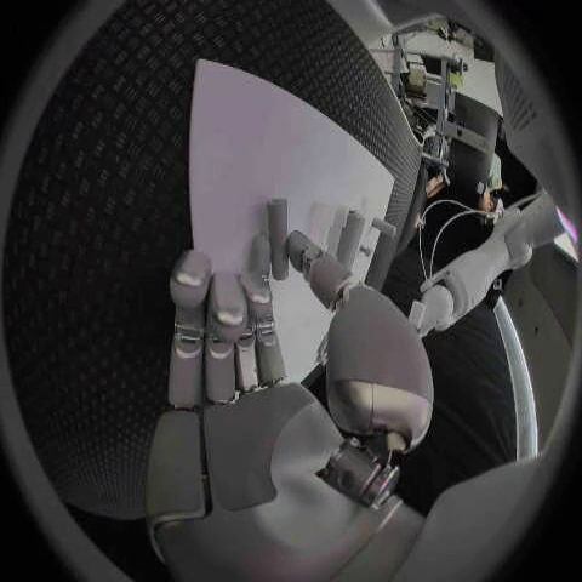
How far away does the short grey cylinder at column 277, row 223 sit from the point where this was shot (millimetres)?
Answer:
The depth is 116 millimetres.
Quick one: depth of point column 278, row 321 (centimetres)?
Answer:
Maybe 18.2 centimetres.
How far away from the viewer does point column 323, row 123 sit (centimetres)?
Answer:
About 11.1 centimetres from the camera.
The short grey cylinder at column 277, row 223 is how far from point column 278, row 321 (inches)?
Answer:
Around 3.7 inches, point to point.
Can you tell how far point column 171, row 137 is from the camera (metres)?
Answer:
0.057 metres or so.
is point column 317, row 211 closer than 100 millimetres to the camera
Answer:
no
